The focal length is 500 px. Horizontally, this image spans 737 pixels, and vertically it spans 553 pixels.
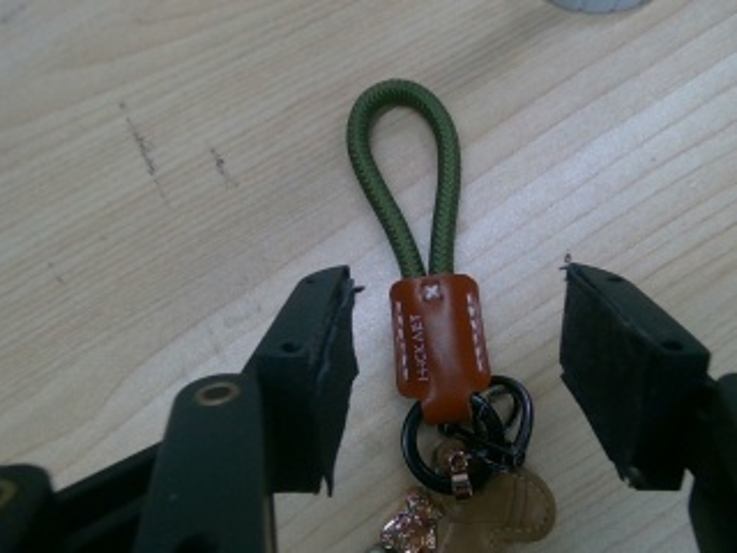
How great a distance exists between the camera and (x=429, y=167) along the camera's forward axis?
0.508 feet

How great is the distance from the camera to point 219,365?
154mm

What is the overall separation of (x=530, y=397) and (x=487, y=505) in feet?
0.103

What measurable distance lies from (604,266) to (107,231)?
155 mm

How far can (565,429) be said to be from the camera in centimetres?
13.6

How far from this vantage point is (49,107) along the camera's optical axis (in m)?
0.178

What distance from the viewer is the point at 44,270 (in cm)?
16.8

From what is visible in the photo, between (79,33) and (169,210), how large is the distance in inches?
2.99

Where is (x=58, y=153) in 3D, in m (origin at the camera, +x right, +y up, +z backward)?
(-0.103, 0.041, -0.175)

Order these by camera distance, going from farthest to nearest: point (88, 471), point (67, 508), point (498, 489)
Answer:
point (88, 471)
point (498, 489)
point (67, 508)

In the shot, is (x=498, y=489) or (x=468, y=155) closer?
(x=498, y=489)

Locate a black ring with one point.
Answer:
(461, 434)

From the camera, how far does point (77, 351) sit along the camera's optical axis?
161mm

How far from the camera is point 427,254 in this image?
0.150 metres

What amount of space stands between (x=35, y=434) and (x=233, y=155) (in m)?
0.104

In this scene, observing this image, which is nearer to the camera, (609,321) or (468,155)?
(609,321)

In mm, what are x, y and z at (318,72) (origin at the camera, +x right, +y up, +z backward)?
(-16, 67, -166)

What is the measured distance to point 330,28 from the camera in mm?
168
